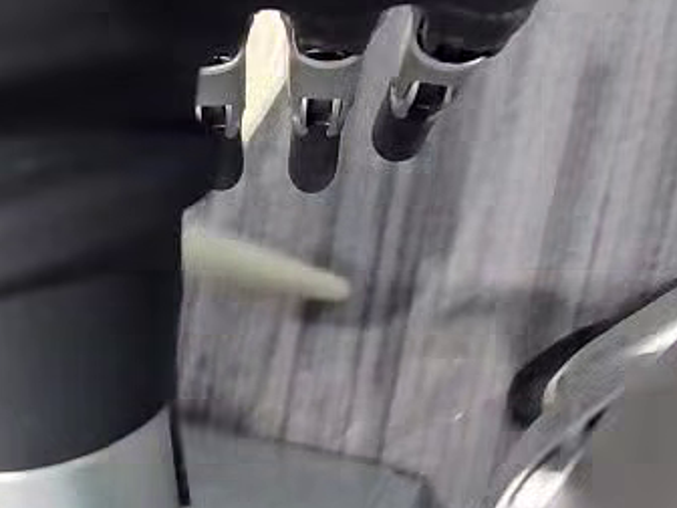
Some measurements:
depth at the spot at pixel (359, 315) = 60.2 cm
depth at the spot at pixel (506, 168) = 59.1 cm
depth at the spot at pixel (637, 154) = 57.5 cm
depth at the spot at pixel (440, 281) = 59.3 cm
